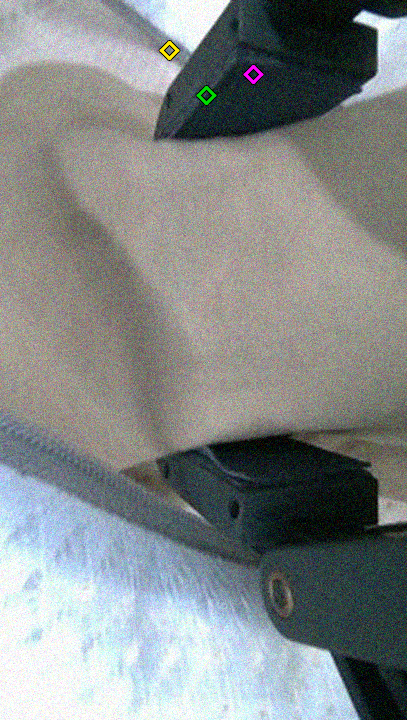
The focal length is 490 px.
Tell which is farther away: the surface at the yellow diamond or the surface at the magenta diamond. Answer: The surface at the yellow diamond
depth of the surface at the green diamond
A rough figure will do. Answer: 8 centimeters
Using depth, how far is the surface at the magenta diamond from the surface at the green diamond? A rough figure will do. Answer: 1 centimeter
